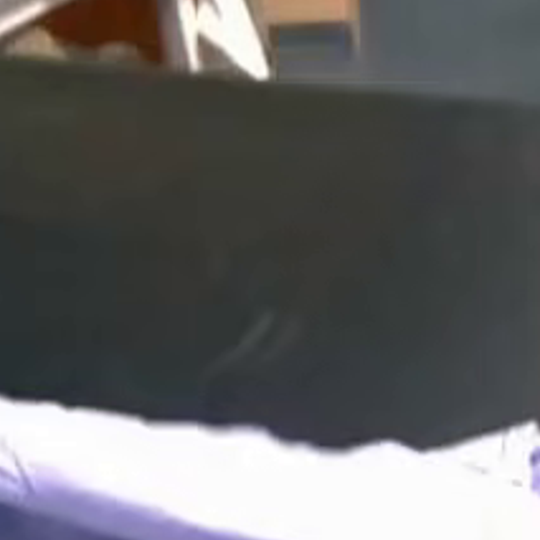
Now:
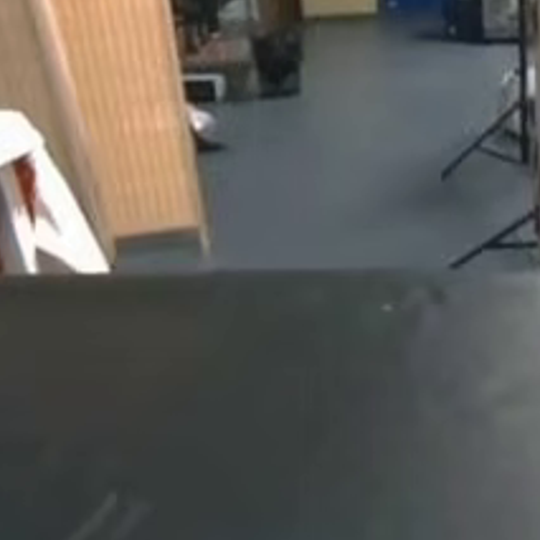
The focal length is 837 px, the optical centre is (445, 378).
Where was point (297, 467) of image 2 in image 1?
[445, 315]
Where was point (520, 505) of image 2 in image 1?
out of view
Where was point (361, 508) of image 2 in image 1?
[503, 367]
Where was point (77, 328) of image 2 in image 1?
[242, 139]
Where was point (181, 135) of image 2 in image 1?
out of view
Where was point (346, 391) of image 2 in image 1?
[499, 242]
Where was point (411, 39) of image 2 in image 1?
out of view
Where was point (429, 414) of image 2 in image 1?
out of view
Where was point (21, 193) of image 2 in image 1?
out of view
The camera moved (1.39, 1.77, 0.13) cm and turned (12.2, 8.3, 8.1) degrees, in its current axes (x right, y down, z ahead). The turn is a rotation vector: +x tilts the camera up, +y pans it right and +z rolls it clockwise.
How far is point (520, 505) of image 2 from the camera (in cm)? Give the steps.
Match in image 1: out of view, so can't triangulate
Depth ≈ 36.0 cm
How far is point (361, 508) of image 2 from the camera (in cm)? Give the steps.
Match in image 1: (503, 367)
Lens distortion: small
Corrected for the turn = (503, 367) rotated by (-12.2, -8.3, -8.1) degrees = (392, 548)
Disparity in y = 548 − 508 = 40 px
Pixels from centre = 548 − 378 = 170 px
Depth = (focal length × move down − pixels from centre × move ahead) ÷ disparity = (837 × 1.77 − 170 × 0.13) ÷ 40 = (1481.49 − 22.1) ÷ 40 = 1459.39 ÷ 40 = 36.5 cm
